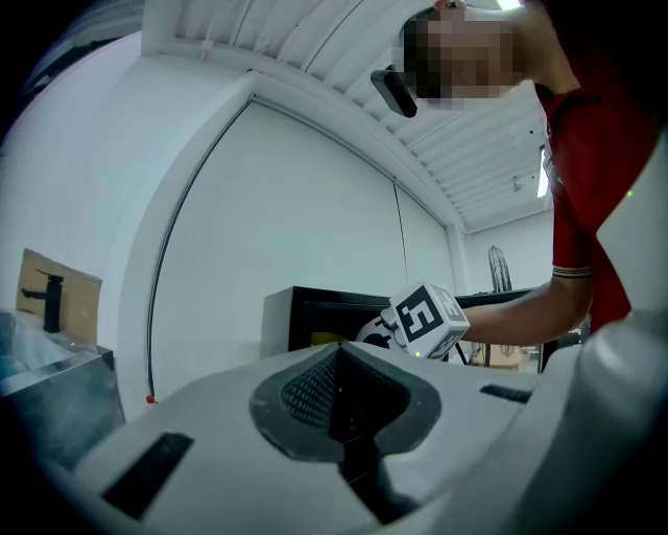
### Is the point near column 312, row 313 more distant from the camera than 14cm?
Yes.

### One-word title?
Workshop

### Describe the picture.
A fisheye view shows a person in a red shirt with a blurred face, reaching out beside a white marker cube in a white room, with a pale device and its black ridged part in the foreground.

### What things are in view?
A person in a red shirt, a white cube with black markers, a black gripper part, a faucet-like black object by some cardboard, and white walls.

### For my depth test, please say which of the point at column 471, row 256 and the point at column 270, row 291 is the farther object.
The point at column 471, row 256, I'd say.

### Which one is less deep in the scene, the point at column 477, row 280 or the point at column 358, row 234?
Looks like the point at column 358, row 234.

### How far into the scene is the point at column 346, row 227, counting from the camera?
Depth: 110.7cm.

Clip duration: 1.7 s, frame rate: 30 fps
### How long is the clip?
1.7 seconds

